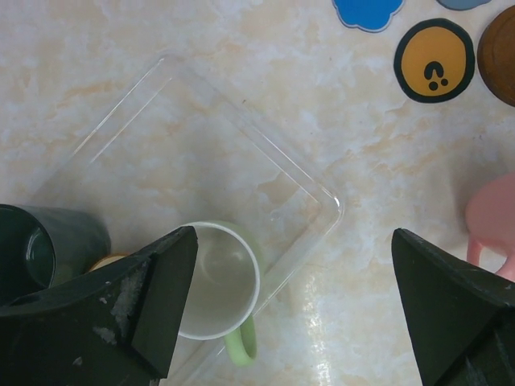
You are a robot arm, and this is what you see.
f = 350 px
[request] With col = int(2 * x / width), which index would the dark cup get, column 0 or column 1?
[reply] column 0
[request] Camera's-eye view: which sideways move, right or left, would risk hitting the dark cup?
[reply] left
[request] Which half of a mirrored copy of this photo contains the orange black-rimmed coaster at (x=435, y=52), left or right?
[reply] left
